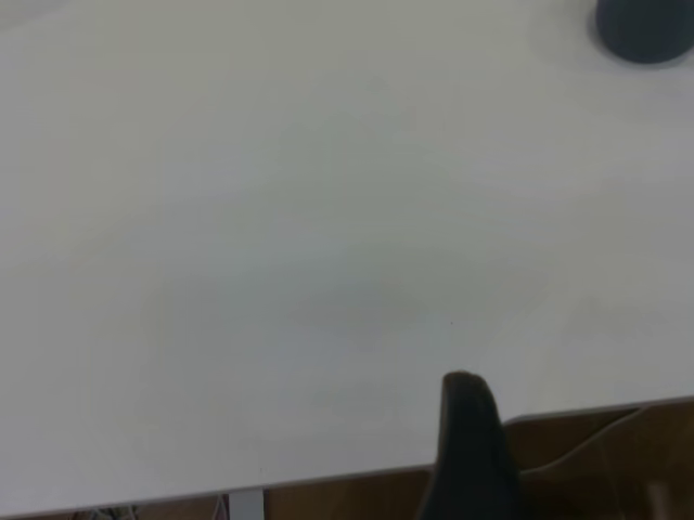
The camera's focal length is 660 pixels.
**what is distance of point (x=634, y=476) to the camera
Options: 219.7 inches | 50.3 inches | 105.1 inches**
50.3 inches

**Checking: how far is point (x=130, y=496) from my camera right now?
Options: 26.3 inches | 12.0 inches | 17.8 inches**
17.8 inches

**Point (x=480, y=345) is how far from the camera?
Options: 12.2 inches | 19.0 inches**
19.0 inches

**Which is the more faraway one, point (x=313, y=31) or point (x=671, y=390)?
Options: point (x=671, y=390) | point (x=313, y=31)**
point (x=313, y=31)

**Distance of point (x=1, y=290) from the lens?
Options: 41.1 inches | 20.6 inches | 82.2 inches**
20.6 inches

